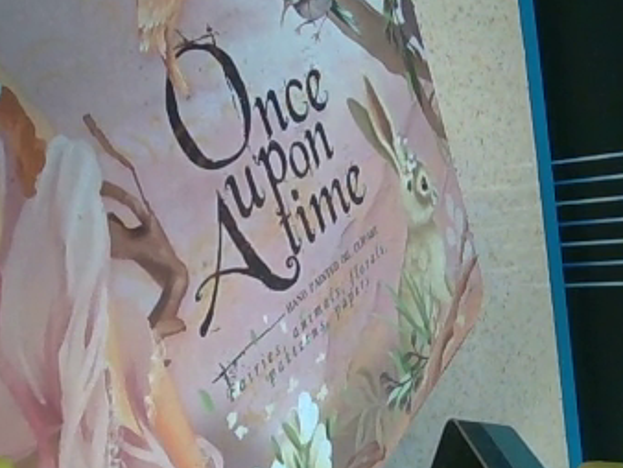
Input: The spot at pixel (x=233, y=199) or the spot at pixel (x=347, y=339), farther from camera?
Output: The spot at pixel (x=347, y=339).
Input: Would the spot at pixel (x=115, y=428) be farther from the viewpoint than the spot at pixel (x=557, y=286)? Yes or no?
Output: No.
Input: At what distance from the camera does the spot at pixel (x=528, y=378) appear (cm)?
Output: 53.6 cm.
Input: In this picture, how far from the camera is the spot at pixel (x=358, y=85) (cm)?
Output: 20.2 cm.
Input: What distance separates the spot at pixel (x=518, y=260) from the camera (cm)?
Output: 53.9 cm.
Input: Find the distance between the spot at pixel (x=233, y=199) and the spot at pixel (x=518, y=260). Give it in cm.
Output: 41.9 cm.
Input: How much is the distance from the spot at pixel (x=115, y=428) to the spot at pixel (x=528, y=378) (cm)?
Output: 45.9 cm.
